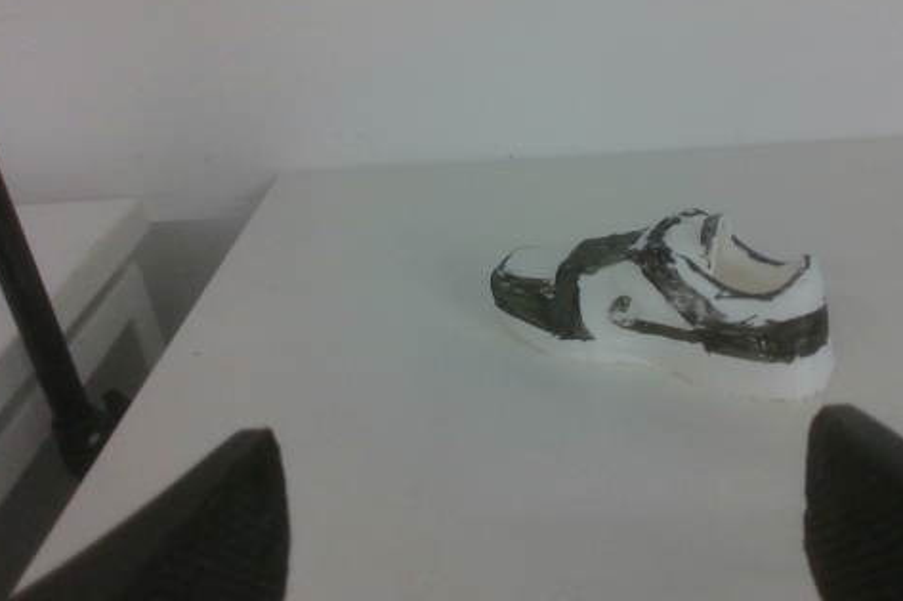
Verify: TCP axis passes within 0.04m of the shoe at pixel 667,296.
No.
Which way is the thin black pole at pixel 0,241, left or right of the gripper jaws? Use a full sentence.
To line up with the thin black pole at pixel 0,241, the gripper must shift left.
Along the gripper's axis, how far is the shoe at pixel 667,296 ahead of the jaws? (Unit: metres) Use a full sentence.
Along where the gripper points, the separation between its tips and the shoe at pixel 667,296 is 0.249m.
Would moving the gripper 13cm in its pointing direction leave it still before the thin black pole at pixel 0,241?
Yes.
